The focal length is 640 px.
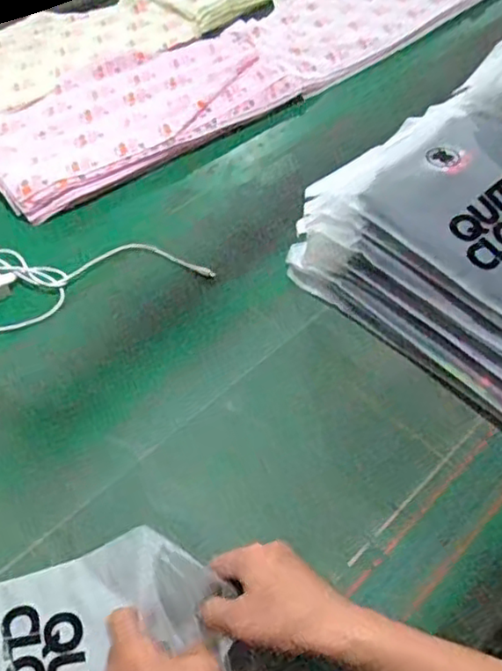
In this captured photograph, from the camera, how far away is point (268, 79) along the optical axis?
103.3cm

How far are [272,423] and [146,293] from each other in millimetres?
254

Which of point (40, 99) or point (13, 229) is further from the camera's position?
point (40, 99)

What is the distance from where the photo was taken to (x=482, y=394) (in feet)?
2.123

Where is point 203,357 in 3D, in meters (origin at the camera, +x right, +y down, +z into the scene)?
(-0.053, 0.024, 0.713)

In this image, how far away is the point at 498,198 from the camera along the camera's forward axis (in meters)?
0.658

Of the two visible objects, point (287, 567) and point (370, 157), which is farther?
point (370, 157)

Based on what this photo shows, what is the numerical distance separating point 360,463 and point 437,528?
3.59 inches

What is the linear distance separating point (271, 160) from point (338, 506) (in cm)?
56.2

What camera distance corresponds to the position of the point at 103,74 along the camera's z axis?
104.9 centimetres

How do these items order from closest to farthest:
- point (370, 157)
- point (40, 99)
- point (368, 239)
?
point (368, 239) → point (370, 157) → point (40, 99)

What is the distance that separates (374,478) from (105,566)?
0.263 metres

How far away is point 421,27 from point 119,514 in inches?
40.02

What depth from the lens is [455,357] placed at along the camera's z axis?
2.137 ft

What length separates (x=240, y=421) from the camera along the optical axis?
0.646 m

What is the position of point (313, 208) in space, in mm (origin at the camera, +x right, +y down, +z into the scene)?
(69, -141, 710)

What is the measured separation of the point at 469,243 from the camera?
62.6 centimetres

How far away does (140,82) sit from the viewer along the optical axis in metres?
1.025

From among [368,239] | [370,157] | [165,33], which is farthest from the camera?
[165,33]

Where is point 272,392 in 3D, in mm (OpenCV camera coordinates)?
(23, 59, 656)

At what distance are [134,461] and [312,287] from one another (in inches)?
11.74

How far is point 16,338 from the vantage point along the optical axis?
742 millimetres
